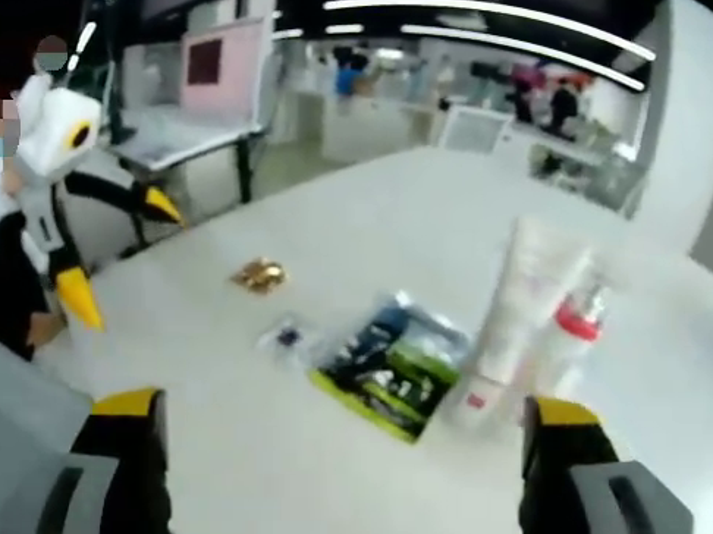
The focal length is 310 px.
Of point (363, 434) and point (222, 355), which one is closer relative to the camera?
point (363, 434)

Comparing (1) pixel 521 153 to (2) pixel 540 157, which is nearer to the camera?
(1) pixel 521 153

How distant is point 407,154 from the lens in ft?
3.159

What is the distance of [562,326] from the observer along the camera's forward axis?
186 mm

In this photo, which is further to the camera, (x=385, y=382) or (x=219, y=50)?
(x=219, y=50)

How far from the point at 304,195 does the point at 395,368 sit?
43.7 centimetres

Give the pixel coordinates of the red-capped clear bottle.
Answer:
(567, 335)

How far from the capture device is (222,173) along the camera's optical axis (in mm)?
1657

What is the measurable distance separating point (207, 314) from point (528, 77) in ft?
12.977

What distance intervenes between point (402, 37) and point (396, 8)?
0.429 meters

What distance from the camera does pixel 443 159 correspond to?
3.185 ft

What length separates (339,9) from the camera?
3.102 meters

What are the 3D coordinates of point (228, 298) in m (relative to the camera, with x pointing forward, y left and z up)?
(0.359, 0.157, -0.040)

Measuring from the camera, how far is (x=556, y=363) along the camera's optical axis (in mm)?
183

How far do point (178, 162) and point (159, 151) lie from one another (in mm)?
60

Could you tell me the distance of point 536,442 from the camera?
72mm

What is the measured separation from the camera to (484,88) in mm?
3025

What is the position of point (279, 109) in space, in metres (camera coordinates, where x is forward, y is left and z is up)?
(3.002, 0.829, 1.708)
